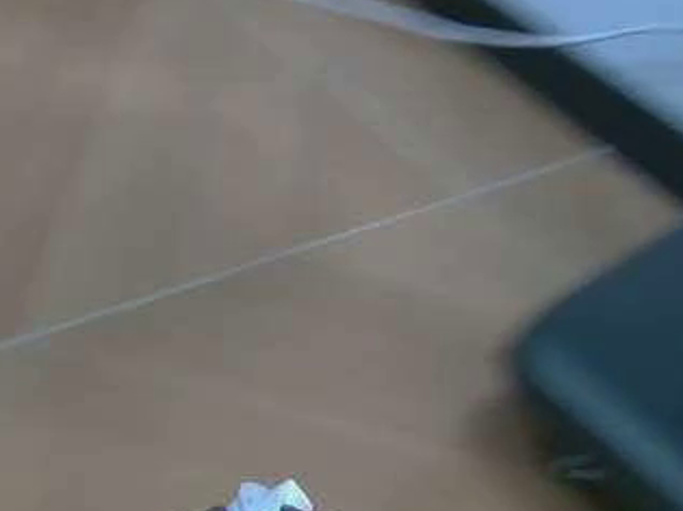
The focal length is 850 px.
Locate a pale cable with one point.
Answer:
(441, 20)

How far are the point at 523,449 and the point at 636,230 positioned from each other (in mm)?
337

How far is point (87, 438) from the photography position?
0.38 m

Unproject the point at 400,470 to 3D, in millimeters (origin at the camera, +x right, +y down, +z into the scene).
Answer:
(30, 113, 442)

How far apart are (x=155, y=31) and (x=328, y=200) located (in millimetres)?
228

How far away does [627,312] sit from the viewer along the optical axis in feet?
1.57

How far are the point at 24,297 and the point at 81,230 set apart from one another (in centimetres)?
7.0

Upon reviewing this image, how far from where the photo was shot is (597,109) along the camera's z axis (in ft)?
2.84

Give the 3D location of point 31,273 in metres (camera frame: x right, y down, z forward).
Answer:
(-0.167, 0.009, 0.441)

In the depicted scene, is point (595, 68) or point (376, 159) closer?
point (376, 159)

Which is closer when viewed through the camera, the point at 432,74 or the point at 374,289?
the point at 374,289

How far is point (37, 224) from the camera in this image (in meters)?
0.47

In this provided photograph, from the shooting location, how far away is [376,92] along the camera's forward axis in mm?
782

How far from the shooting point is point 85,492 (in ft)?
1.16

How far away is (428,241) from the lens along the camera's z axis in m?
0.62

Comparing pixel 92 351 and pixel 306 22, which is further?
pixel 306 22

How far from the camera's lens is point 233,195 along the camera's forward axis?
571mm
